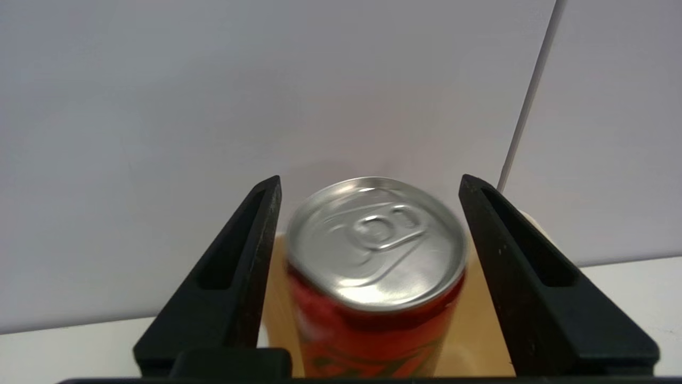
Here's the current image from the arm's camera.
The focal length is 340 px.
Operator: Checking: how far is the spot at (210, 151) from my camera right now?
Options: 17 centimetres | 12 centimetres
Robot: 17 centimetres
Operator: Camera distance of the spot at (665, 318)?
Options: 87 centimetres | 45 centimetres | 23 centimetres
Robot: 23 centimetres
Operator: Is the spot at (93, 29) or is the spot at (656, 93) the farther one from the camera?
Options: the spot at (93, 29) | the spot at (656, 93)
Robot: the spot at (656, 93)
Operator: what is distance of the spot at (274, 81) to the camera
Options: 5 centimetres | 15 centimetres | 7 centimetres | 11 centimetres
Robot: 15 centimetres
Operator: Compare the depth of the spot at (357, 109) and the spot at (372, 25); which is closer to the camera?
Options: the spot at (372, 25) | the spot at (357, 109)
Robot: the spot at (372, 25)
